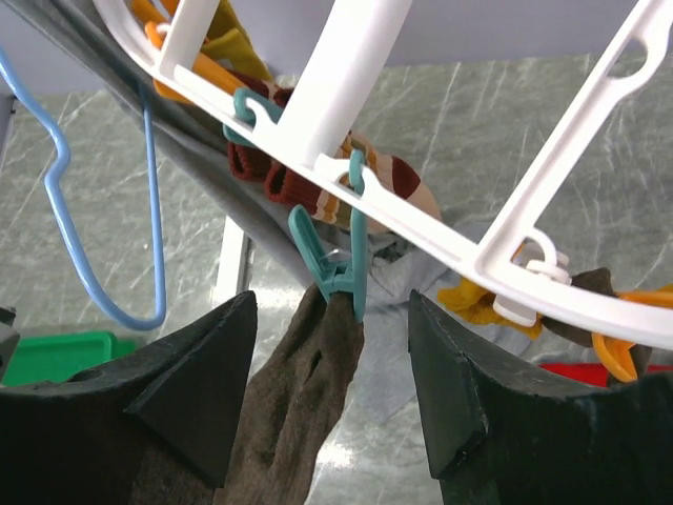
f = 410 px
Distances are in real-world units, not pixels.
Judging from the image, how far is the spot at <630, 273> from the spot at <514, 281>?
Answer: 44.8 centimeters
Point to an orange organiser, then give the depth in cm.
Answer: orange organiser not visible
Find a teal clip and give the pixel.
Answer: <342, 268>
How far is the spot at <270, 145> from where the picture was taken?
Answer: 15.3 centimeters
